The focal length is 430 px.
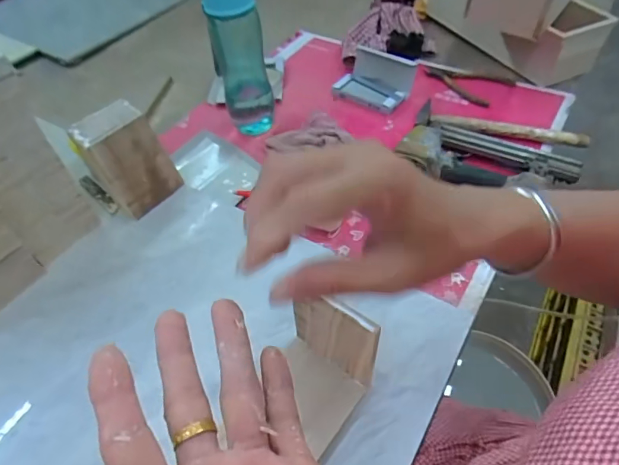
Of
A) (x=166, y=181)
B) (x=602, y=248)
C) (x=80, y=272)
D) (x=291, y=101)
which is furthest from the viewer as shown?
(x=291, y=101)

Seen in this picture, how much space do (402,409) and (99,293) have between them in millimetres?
358

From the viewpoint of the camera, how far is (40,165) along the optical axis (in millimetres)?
474

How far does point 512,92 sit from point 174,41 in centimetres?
69.1

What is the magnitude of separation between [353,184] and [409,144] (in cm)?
39.4

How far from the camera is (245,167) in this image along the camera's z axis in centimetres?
65.6

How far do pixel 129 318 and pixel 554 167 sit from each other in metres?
0.575

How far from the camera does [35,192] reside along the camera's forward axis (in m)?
0.486

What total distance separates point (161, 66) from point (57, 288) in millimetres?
573

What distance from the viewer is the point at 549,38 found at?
2.222 feet

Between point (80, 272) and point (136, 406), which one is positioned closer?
point (136, 406)

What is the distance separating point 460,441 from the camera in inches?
17.75

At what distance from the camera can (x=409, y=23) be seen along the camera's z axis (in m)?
0.893

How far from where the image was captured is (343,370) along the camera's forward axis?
0.415 metres

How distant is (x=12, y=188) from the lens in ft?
1.527

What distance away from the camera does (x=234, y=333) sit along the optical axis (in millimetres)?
210

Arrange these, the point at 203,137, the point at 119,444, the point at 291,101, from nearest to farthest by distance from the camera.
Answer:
the point at 119,444, the point at 203,137, the point at 291,101

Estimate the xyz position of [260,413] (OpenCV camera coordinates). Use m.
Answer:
(-0.022, 0.081, 0.192)

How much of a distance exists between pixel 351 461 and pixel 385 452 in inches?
1.21

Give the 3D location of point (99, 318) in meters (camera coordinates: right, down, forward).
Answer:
(-0.232, 0.096, 0.474)

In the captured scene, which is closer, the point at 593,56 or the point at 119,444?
the point at 119,444

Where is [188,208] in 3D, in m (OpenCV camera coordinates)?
(-0.165, -0.033, 0.584)

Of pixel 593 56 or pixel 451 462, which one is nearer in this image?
pixel 451 462
